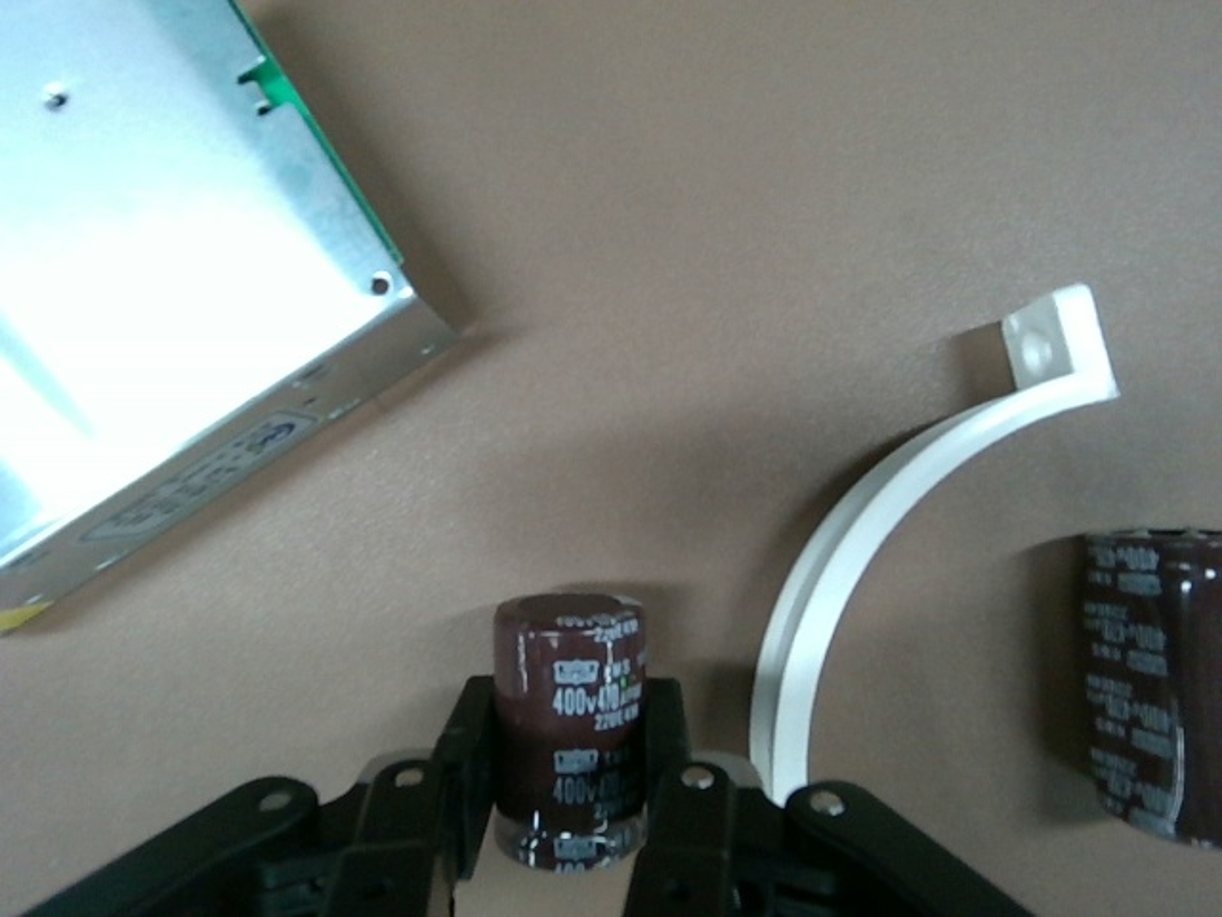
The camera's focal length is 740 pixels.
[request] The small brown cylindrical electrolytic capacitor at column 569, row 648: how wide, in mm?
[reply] About 26 millimeters
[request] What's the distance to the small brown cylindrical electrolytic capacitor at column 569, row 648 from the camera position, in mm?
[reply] About 133 millimeters
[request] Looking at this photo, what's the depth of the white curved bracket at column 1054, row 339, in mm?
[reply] About 156 millimeters
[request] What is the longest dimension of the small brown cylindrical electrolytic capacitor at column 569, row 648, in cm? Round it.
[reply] About 5 centimeters
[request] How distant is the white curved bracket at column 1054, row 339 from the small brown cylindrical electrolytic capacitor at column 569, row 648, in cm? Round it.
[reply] About 12 centimeters
